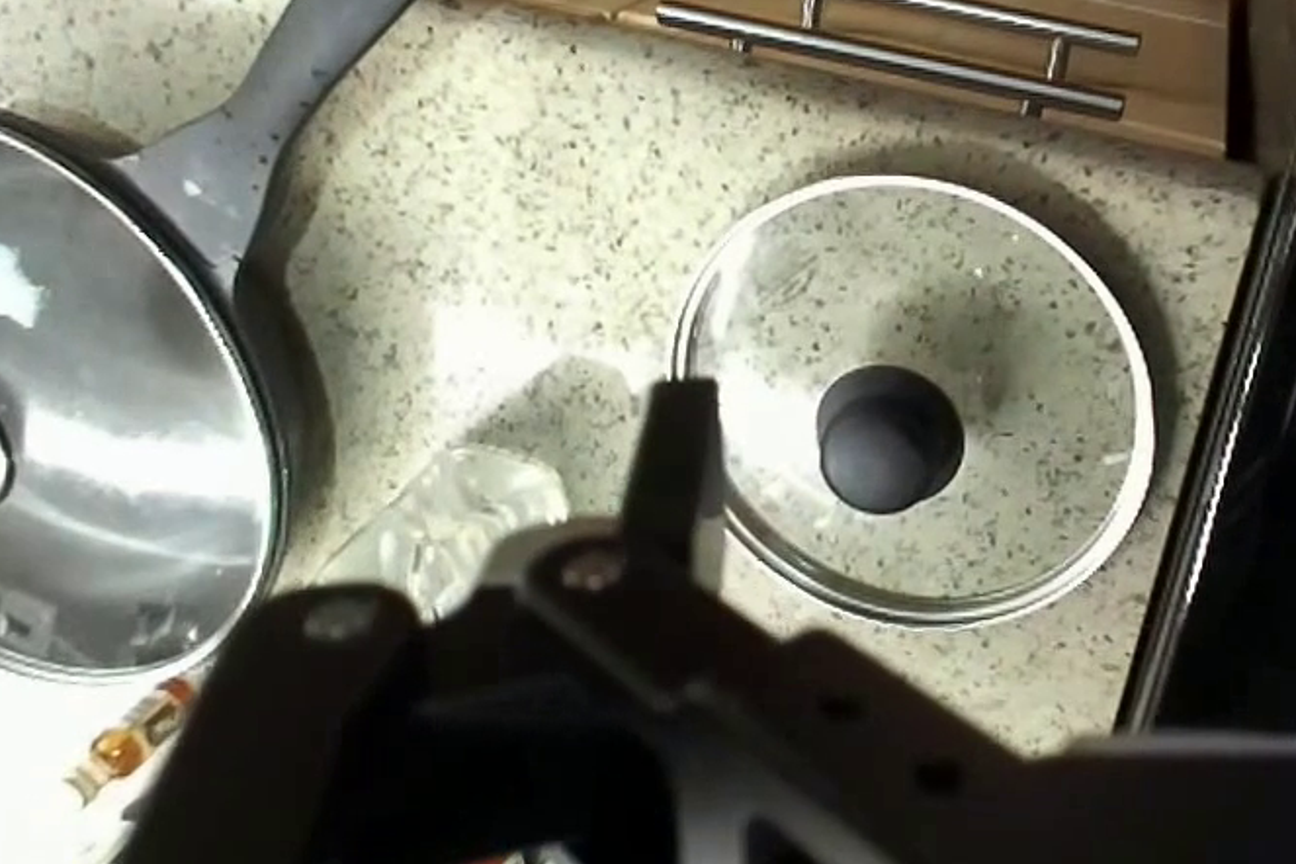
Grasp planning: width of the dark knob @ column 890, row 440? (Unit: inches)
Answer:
2.1 in
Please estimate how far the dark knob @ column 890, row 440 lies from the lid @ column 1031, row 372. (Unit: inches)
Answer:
2.7 in
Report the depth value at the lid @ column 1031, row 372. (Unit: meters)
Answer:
0.542 m
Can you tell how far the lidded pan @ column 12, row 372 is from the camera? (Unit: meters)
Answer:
0.571 m
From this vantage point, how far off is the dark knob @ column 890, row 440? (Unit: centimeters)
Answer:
50.5 cm
